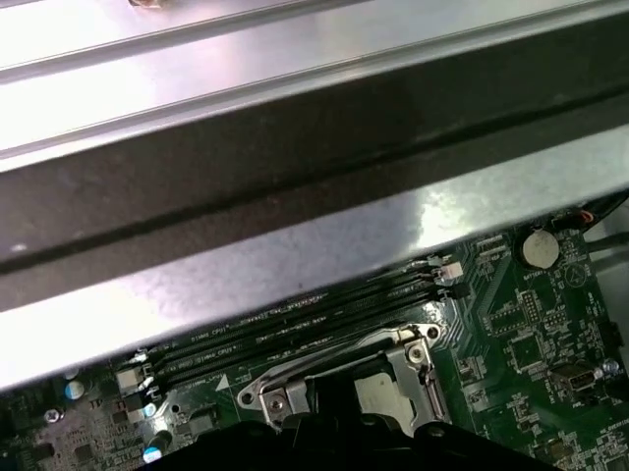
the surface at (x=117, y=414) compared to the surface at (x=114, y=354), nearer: the surface at (x=114, y=354)
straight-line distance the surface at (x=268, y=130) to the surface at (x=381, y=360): 6.5 inches
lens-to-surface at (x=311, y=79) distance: 8.4 inches
